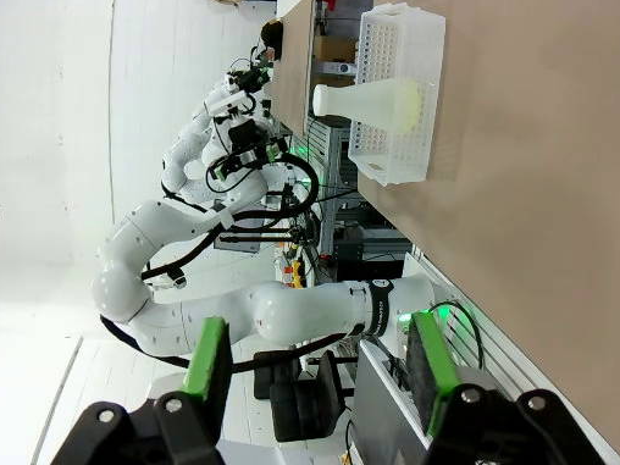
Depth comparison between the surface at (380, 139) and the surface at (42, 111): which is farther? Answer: The surface at (42, 111)
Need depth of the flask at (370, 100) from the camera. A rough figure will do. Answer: 0.8 meters
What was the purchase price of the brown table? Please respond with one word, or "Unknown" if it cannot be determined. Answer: Unknown
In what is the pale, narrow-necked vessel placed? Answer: The pale vessel is in a white perforated basket.
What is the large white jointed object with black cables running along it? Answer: It is a robotic arm.
